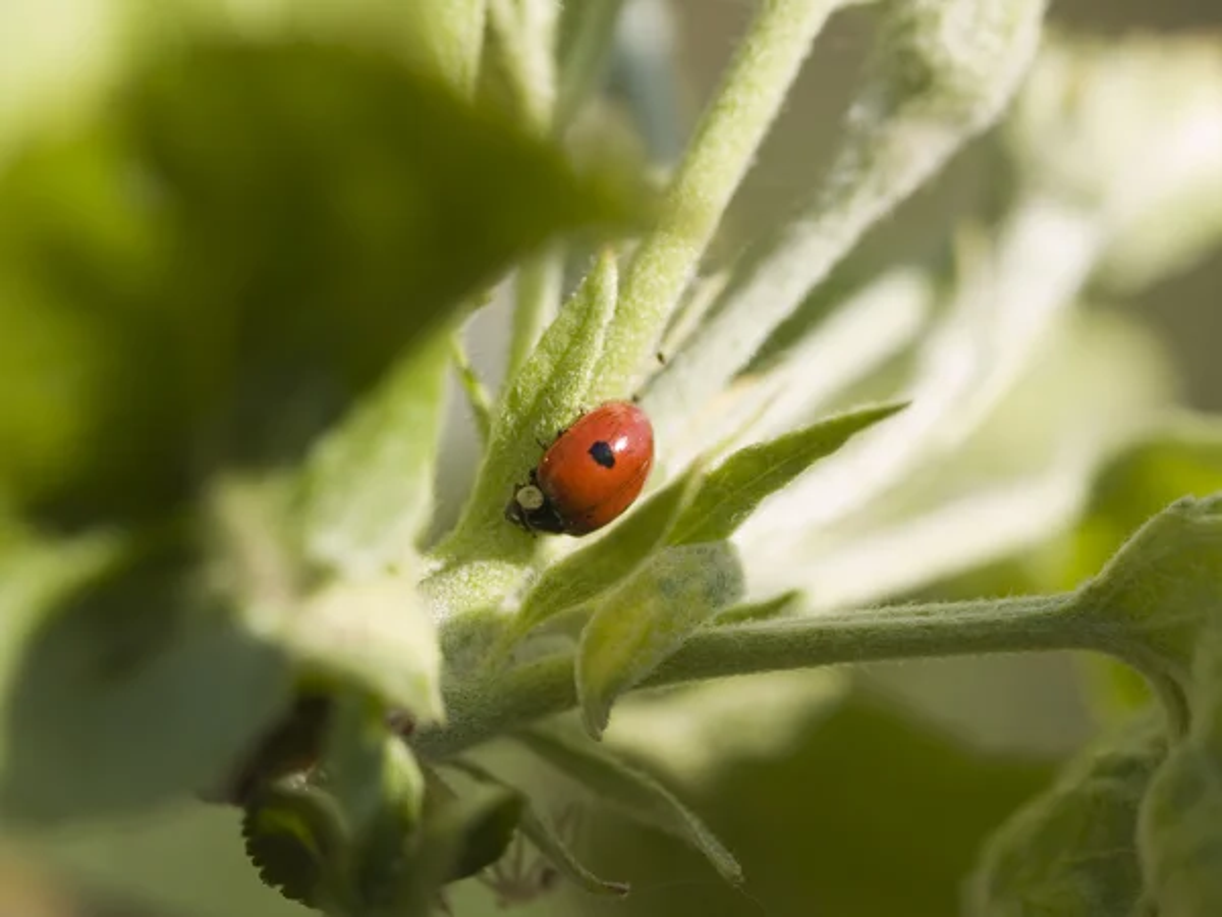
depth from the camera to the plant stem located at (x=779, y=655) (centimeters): 8.0
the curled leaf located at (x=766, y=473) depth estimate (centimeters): 7.8
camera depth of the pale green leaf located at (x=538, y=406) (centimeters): 8.1
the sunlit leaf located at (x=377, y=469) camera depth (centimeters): 6.8
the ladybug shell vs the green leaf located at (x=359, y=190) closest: green leaf
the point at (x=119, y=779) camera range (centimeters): 6.5
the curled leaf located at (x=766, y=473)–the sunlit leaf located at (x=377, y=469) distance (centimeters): 1.5
